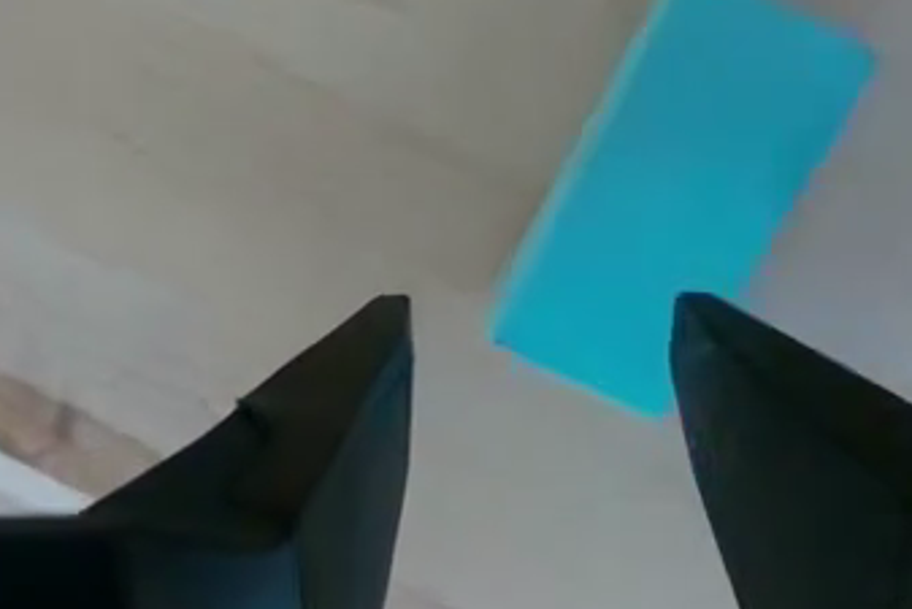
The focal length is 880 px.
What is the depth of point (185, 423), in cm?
15.3
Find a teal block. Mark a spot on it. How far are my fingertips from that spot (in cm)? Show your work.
Where the fingertips would meet: at (555, 340), depth ≈ 11.0 cm
Teal block: at (729, 98), depth ≈ 11.8 cm
Forward = object depth - fingertip depth = 11.8 - 11.0 = 0.8 cm
Right of the fingertips ≈ 2.4 cm
Down from the fingertips ≈ -3.1 cm
Total distance = √(forward² + right² + down²) = √(0.8² + 2.4² + (-3.1)²) = 4.0 cm
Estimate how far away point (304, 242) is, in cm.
14.3
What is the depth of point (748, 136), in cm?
11.9
